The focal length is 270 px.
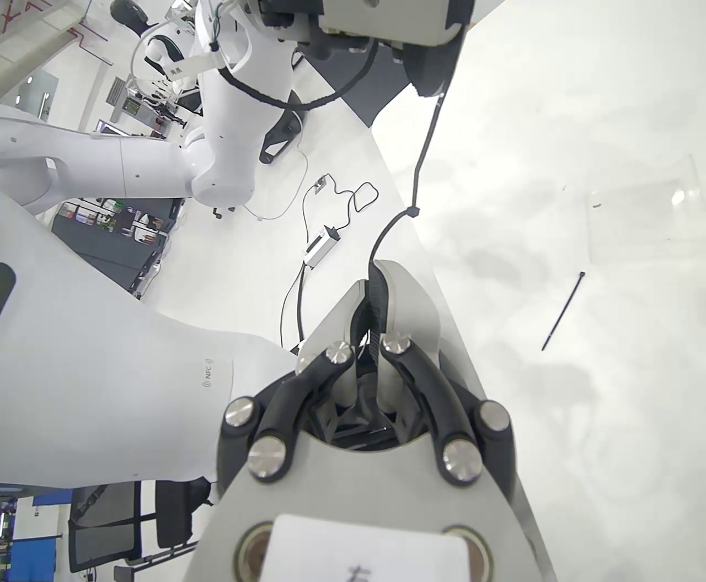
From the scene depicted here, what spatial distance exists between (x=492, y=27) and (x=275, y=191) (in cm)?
216.4

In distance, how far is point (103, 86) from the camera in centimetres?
373.2

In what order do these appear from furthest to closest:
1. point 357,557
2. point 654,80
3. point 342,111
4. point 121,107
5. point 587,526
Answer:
point 121,107
point 342,111
point 654,80
point 587,526
point 357,557

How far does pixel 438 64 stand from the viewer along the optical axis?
0.087 meters

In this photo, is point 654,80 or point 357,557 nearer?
point 357,557

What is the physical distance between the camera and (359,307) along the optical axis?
0.108 m

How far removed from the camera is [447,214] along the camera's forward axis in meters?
0.419

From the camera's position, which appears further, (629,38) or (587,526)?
(629,38)

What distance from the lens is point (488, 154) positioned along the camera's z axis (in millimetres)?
409

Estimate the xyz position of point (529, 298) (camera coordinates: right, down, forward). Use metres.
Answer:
(0.194, 0.024, 0.316)

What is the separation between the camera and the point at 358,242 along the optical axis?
1.476m

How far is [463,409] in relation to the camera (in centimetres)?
6.9

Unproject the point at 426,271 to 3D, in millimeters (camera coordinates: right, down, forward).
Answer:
(263, -28, 1140)

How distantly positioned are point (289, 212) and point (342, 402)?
215.6cm

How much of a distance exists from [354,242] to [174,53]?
72.85 inches

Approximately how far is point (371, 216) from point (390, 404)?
1.455 metres

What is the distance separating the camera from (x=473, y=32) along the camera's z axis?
51.4 cm

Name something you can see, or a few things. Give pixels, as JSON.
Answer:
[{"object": "thin black plastic zip tie", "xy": [416, 182]}]
